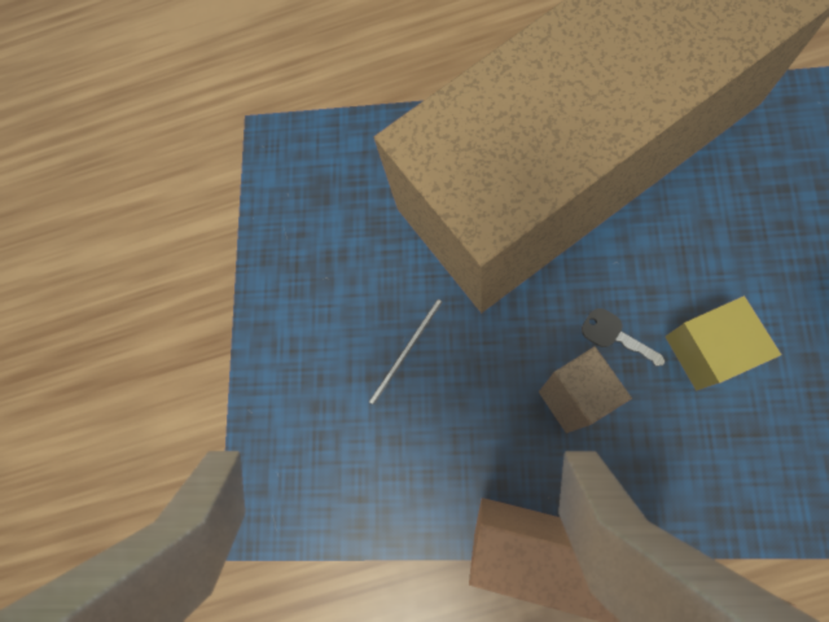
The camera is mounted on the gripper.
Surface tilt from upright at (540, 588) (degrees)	90
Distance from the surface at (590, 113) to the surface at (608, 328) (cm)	11.3
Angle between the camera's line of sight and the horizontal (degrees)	74
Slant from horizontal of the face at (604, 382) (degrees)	0
